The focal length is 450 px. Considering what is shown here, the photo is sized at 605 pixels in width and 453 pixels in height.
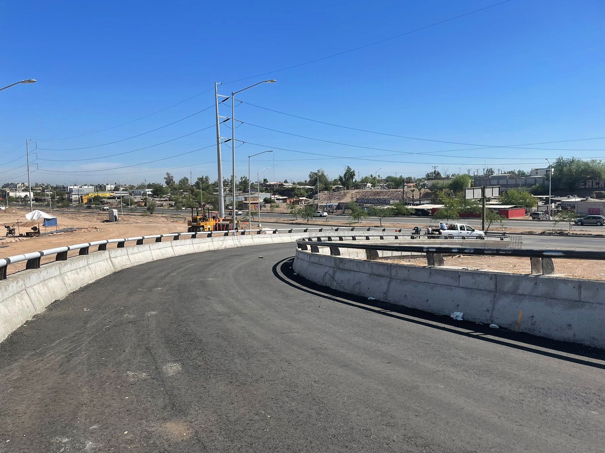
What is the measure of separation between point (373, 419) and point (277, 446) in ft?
3.42

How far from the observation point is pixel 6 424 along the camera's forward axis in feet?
14.9

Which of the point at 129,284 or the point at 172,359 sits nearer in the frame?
the point at 172,359

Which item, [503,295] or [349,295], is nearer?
[503,295]

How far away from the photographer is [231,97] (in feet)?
127

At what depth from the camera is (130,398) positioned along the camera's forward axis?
5113mm

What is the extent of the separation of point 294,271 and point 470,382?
11177 mm

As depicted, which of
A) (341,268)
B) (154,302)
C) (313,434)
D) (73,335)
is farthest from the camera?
(341,268)

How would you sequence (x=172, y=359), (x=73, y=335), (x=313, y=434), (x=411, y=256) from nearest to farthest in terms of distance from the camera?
(x=313, y=434)
(x=172, y=359)
(x=73, y=335)
(x=411, y=256)

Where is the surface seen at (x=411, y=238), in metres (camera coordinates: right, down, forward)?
(7.60, 0.86, 31.42)

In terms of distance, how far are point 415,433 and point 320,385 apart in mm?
1430

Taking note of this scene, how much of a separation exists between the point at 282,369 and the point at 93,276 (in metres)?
10.3

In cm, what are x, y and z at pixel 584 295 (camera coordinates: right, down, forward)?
(428, 104, 682)

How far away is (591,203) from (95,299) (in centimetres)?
8672

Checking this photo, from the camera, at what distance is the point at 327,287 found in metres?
12.7

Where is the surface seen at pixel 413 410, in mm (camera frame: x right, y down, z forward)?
(1173, 1945, 4754)

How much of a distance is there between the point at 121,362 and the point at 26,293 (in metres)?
4.05

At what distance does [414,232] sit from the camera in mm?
42062

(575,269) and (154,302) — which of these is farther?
(575,269)

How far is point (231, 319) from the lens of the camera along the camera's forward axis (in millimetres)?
8703

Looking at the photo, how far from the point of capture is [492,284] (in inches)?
319

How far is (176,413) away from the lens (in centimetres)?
472

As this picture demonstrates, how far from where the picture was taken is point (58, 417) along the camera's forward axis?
4.67m
